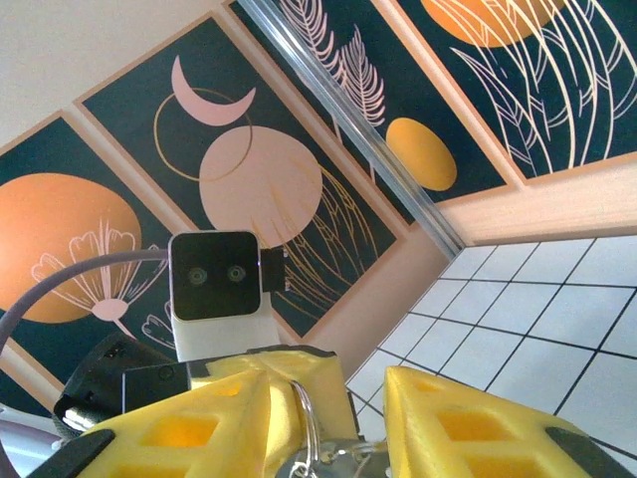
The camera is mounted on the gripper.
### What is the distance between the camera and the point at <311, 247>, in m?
0.828 meters

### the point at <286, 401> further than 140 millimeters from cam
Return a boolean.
false

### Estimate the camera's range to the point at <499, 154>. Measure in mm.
649 millimeters

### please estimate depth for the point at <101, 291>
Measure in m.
0.700 meters

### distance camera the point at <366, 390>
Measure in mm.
698 millimeters

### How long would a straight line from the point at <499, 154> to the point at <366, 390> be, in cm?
46.4 centimeters

